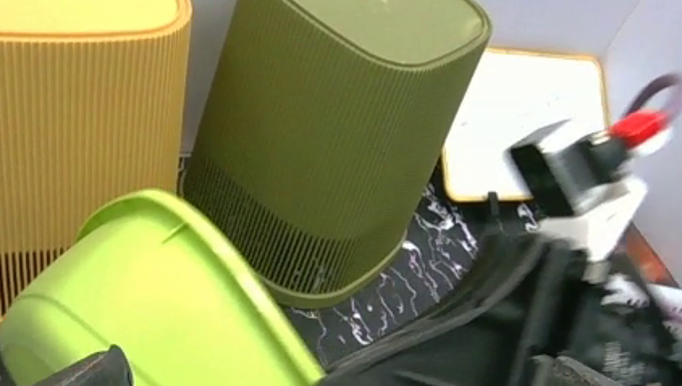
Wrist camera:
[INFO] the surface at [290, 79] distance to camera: 61.8 centimetres
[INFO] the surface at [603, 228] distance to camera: 30.9 centimetres
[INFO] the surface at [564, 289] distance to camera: 29.7 centimetres
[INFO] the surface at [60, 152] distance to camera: 51.7 centimetres
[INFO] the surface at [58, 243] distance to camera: 57.6 centimetres
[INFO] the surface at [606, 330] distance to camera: 29.5 centimetres
